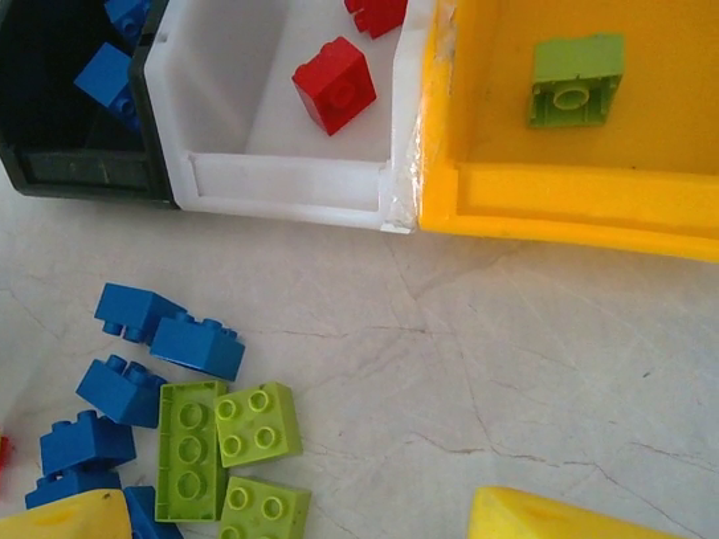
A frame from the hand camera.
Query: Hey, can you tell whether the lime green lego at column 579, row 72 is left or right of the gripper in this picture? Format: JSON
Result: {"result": "right"}
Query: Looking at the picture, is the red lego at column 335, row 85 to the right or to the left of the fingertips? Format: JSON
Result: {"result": "right"}
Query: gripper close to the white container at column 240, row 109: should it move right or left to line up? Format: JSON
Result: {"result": "left"}
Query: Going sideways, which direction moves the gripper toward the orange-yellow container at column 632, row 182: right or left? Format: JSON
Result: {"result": "right"}
